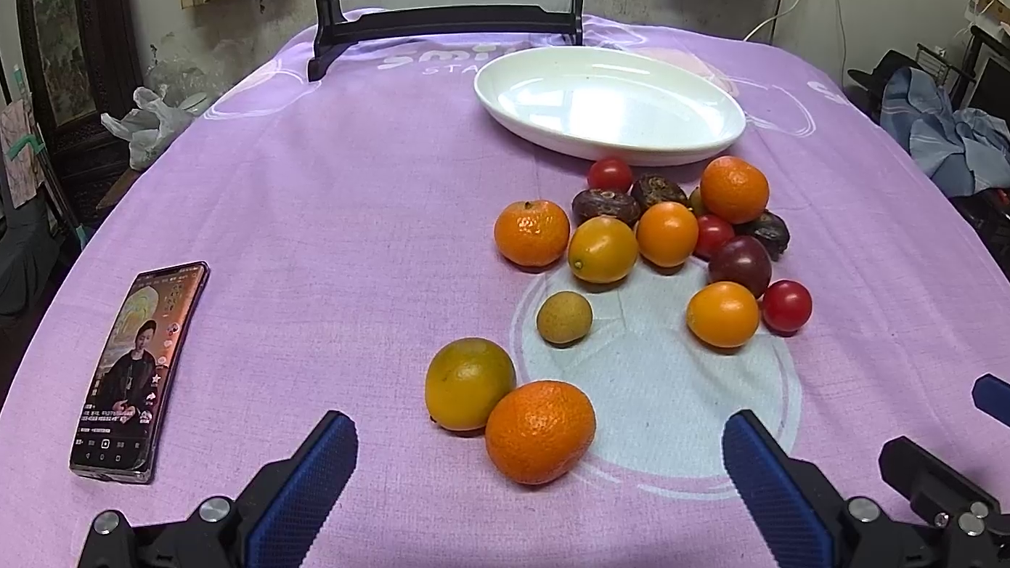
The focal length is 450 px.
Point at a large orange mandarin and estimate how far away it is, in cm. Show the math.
Location: (539, 431)
Edges: (499, 470), (580, 390)
Size in pixels = √((580 − 499)² + (470 − 390)²) = 114 px
Physical size ≈ 4.3 cm
Distance from the camera = focal length × physical size / size in pixels = 450 × 4.3 / 114 = 17.0 cm
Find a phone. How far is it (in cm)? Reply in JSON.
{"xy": [168, 306], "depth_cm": 21.3}
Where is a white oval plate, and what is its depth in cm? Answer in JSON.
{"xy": [591, 103], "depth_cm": 41.4}
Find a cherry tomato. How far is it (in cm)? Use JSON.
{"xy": [785, 300], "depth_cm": 22.4}
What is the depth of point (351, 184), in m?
0.311
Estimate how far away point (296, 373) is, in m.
0.203
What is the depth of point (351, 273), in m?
0.251
